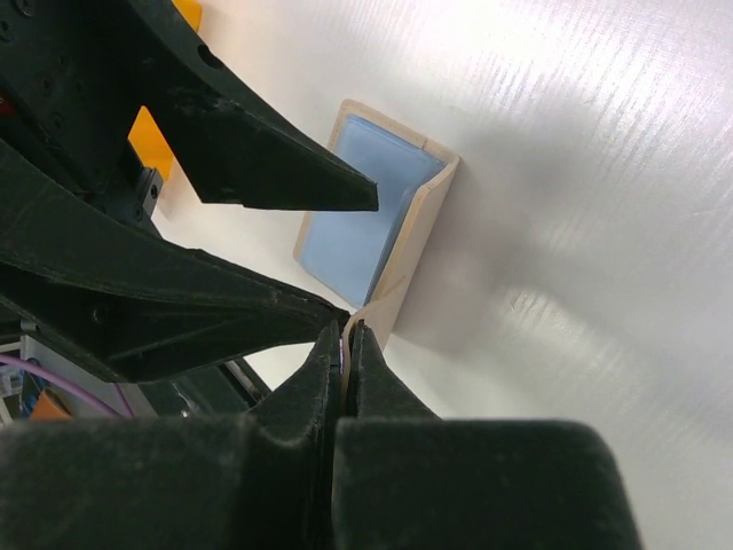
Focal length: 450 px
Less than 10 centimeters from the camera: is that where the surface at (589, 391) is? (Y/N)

N

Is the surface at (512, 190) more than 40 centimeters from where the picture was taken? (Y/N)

N

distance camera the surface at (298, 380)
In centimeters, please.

9.8 centimeters

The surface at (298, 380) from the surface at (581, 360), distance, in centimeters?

13.9 centimeters

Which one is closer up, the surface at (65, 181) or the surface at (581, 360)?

the surface at (65, 181)

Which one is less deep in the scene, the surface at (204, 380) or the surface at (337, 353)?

the surface at (337, 353)

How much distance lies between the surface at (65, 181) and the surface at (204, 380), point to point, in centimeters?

30.2 centimeters

